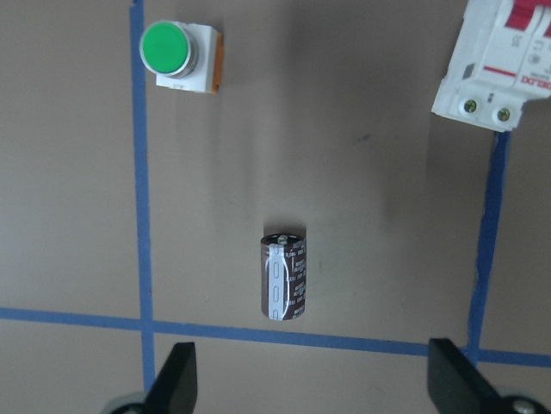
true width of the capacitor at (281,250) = 3 cm.
